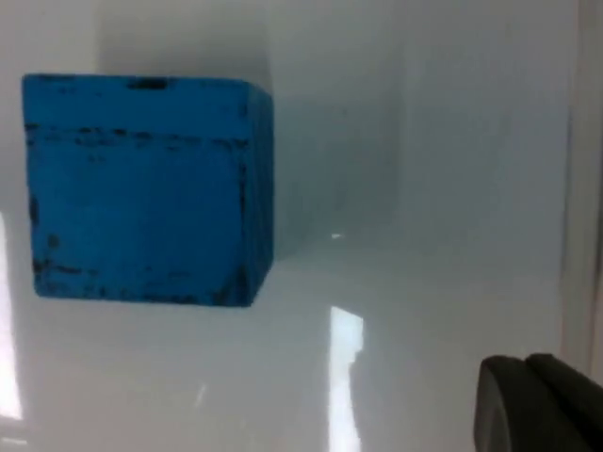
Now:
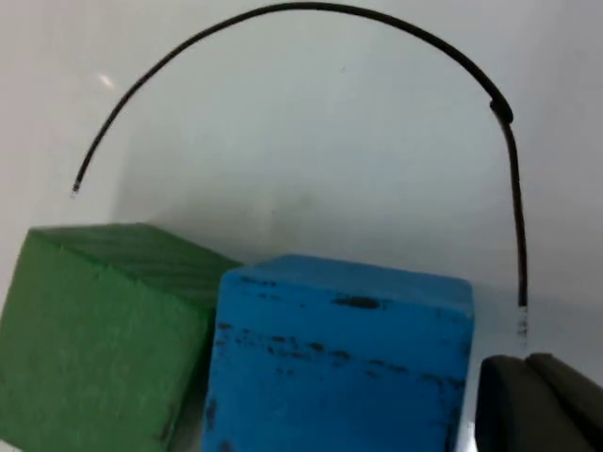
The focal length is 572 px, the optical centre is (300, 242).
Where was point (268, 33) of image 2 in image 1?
out of view
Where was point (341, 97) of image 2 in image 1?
out of view
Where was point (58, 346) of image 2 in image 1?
out of view
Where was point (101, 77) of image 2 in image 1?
out of view
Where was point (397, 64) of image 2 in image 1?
out of view
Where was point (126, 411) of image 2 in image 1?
out of view
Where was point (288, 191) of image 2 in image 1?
out of view
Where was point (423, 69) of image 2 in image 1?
out of view
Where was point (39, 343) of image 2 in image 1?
out of view
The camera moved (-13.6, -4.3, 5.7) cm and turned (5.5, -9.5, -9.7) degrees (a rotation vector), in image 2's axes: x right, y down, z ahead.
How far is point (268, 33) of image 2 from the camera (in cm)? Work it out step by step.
Same point in image 1: out of view, so can't triangulate
Depth ≈ 17.7 cm
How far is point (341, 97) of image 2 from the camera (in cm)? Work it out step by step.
Same point in image 1: out of view, so can't triangulate
Depth ≈ 17.1 cm
